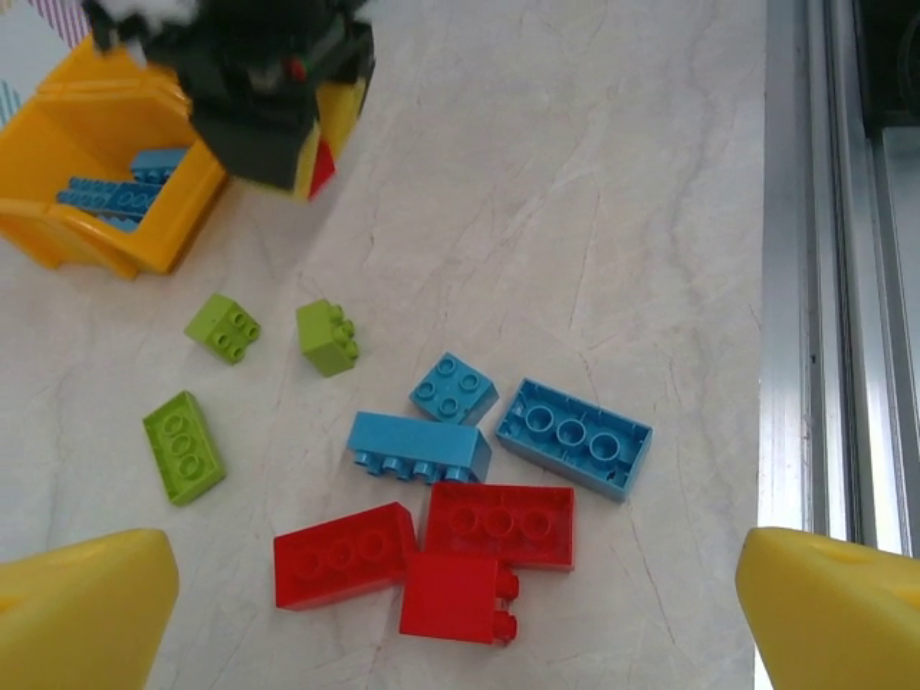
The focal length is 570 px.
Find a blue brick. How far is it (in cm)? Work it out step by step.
Position in the image: (561, 431)
Endpoints: (557, 473), (589, 402)
Size in the image = √((589 − 557)² + (473 − 402)²) = 78 px
Actual size ≈ 3.6 cm
Distance = focal length × actual size / size in the image = 570 × 3.6 / 78 = 26.3 cm
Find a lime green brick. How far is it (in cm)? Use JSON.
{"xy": [183, 446], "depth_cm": 32.5}
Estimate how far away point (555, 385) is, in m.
0.292
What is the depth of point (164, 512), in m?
0.316
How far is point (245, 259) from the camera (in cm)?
40.4
